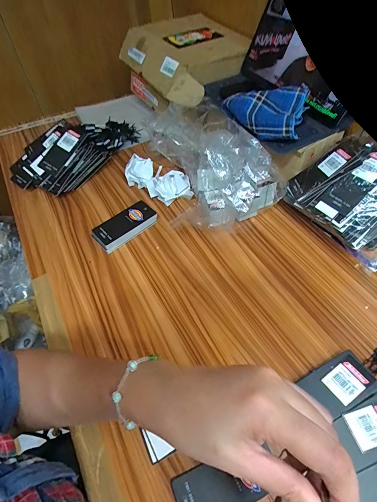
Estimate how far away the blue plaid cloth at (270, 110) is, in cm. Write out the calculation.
Edge pixels: (222, 104), (306, 99)
Real size ≈ 14.2 cm
Size in pixels = √((306 - 222)² + (104 - 99)²) = 84 px
Focal length ≈ 300 px
Depth = focal length × real size / size in pixels = 300 × 14.2 / 84 = 50.7 cm
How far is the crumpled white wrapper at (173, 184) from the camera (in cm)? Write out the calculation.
Edge pixels: (146, 186), (190, 186)
Real size ≈ 8.4 cm
Size in pixels = 190 - 146 = 44 px
Depth = focal length × real size / size in pixels = 300 × 8.4 / 44 = 57.3 cm
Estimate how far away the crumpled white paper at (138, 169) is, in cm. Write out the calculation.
Edge pixels: (138, 156), (139, 188)
Real size ≈ 6.5 cm
Size in pixels = √((139 - 138)² + (188 - 156)²) = 32 px
Depth = focal length × real size / size in pixels = 300 × 6.5 / 32 = 60.9 cm
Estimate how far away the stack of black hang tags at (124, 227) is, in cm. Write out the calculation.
Edge pixels: (98, 243), (151, 208)
Real size ≈ 11.4 cm
Size in pixels = √((151 - 98)² + (243 - 208)²) = 64 px
Depth = focal length × real size / size in pixels = 300 × 11.4 / 64 = 53.4 cm
